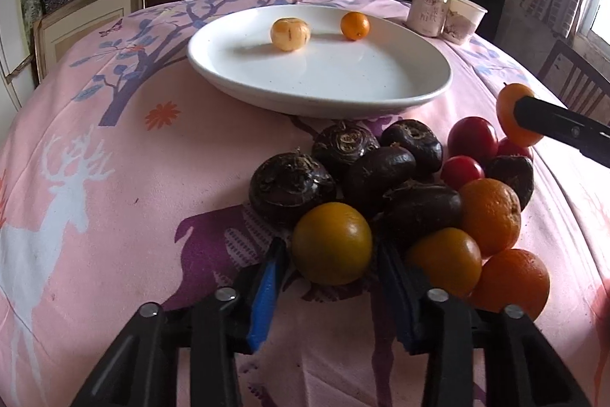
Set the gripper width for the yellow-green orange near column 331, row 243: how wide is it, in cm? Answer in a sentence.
A gripper closing on the yellow-green orange near column 331, row 243 needs an opening of about 3 centimetres.
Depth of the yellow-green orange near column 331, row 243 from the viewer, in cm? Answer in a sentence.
The range from the camera to the yellow-green orange near column 331, row 243 is 10 centimetres.
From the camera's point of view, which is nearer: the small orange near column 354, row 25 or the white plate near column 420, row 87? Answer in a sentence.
The small orange near column 354, row 25 and the white plate near column 420, row 87 differ in depth, and the closer of them is the white plate.
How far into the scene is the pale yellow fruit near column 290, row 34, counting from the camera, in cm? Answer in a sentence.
The pale yellow fruit near column 290, row 34 sits 23 centimetres from the camera.
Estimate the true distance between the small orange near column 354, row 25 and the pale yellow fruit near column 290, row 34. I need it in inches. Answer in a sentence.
A string stretched from the small orange near column 354, row 25 to the pale yellow fruit near column 290, row 34 would measure 4 inches.
